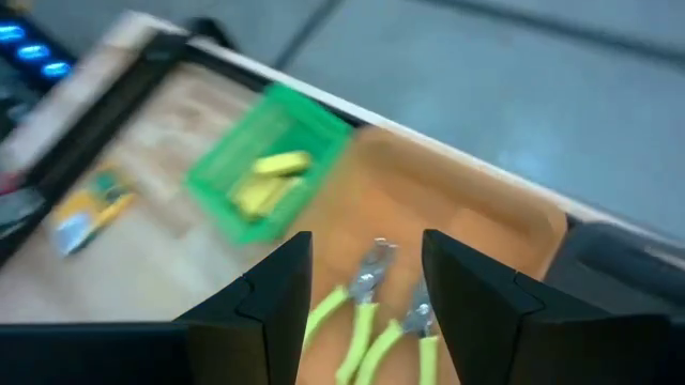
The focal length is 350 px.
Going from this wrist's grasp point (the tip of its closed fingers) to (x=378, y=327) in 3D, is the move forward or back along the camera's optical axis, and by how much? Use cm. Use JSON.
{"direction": "forward", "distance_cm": 19.7}

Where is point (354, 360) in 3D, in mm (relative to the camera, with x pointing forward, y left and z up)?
(294, -11, -143)

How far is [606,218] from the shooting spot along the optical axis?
0.854 ft

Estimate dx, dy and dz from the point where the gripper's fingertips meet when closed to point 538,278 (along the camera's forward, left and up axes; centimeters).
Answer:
(14.3, -13.3, -4.5)

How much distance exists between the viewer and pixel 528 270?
0.289 m

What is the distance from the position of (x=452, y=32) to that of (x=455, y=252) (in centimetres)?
154.0

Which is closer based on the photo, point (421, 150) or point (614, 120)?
point (421, 150)

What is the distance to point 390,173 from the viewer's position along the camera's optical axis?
1.209 feet

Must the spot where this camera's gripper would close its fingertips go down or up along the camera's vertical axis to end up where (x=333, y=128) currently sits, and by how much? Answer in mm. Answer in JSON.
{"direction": "up", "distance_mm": 82}

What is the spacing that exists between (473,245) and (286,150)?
0.221 m

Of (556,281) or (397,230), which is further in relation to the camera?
(397,230)

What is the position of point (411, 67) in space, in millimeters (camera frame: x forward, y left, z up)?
(1393, -278, 493)

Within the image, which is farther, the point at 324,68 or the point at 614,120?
the point at 324,68

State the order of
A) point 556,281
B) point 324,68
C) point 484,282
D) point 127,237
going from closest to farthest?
point 484,282, point 556,281, point 127,237, point 324,68

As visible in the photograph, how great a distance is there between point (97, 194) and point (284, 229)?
0.925 ft

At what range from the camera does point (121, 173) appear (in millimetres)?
456

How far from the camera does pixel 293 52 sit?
1.579 metres

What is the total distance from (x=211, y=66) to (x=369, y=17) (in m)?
1.260

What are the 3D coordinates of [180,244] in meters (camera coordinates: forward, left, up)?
(0.397, 0.184, -0.060)

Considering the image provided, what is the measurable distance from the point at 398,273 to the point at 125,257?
0.317 meters

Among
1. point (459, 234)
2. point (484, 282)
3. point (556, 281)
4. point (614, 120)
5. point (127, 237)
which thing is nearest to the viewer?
point (484, 282)

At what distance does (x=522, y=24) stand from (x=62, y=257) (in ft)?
5.190

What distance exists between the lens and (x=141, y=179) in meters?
0.446

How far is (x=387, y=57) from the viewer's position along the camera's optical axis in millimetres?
1440

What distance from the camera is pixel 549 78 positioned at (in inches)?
48.51

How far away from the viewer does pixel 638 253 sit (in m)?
0.253

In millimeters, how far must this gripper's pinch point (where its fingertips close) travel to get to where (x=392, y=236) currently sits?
238
